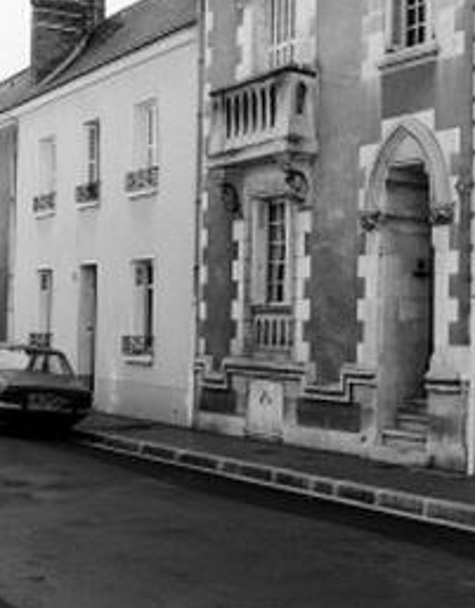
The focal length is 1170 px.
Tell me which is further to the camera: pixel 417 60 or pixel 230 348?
pixel 230 348

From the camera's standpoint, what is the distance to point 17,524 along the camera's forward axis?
10534 millimetres

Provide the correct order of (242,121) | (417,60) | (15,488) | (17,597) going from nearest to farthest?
(17,597)
(15,488)
(417,60)
(242,121)

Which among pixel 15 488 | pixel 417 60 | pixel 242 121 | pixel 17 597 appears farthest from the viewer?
pixel 242 121

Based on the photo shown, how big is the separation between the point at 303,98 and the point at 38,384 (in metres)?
6.53

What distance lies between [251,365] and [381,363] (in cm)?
332

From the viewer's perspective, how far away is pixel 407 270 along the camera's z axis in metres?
15.9

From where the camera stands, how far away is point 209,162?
19346 millimetres

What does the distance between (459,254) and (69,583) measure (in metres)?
7.60

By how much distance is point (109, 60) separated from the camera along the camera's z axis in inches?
947

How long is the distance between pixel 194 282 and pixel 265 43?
14.0 feet

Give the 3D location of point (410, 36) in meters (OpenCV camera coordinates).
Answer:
(2.39, -3.69, 16.09)

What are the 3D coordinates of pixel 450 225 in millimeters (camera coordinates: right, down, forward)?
(2639, -969, 14396)

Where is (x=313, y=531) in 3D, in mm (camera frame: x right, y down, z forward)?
(676, 2019, 10426)

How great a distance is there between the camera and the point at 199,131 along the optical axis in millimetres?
20605

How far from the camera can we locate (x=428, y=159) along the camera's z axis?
14.8m

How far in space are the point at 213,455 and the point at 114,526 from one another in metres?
5.43

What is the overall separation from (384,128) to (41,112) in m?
13.8

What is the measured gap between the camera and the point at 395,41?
1601 centimetres

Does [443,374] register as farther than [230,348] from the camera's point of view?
No

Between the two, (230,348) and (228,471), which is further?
(230,348)

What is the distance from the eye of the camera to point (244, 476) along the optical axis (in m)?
14.8

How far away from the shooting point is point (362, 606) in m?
7.42
